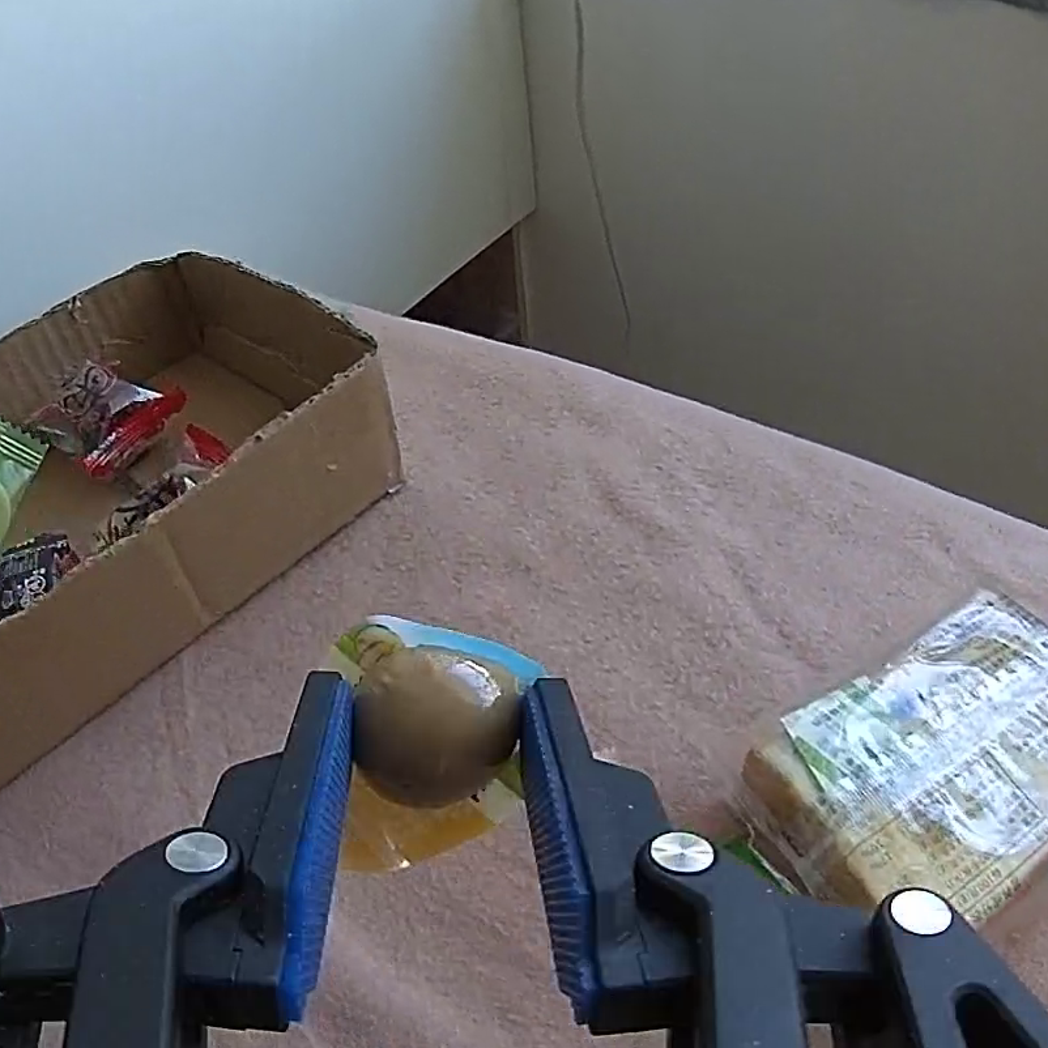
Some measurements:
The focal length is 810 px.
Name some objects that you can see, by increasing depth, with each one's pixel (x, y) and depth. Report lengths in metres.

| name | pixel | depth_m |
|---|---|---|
| yellow plastic snack package | [435, 769] | 0.113 |
| red candy wrapper | [200, 452] | 0.297 |
| red candy wrapper | [101, 417] | 0.320 |

